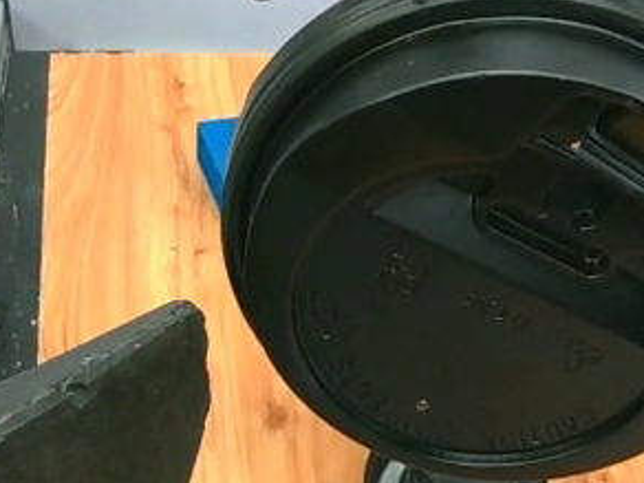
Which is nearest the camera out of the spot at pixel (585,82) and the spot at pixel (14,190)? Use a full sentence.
The spot at pixel (585,82) and the spot at pixel (14,190) differ in depth, and the closer of them is the spot at pixel (585,82).
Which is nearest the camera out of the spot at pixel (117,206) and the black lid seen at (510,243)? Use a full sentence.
The spot at pixel (117,206) and the black lid seen at (510,243) differ in depth, and the closer of them is the black lid seen at (510,243).
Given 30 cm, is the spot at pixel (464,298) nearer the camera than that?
Yes.
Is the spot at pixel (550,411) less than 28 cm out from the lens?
Yes.
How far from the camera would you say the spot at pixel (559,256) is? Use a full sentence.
The spot at pixel (559,256) lies at roughly 13 cm from the camera.
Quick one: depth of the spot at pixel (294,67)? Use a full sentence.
The spot at pixel (294,67) is at a depth of 13 cm.
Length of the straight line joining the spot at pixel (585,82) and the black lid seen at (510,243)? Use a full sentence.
The distance separating the spot at pixel (585,82) and the black lid seen at (510,243) is roughly 3 cm.
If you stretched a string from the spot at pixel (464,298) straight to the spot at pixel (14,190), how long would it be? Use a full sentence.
Going straight from the spot at pixel (464,298) to the spot at pixel (14,190) covers 55 cm.
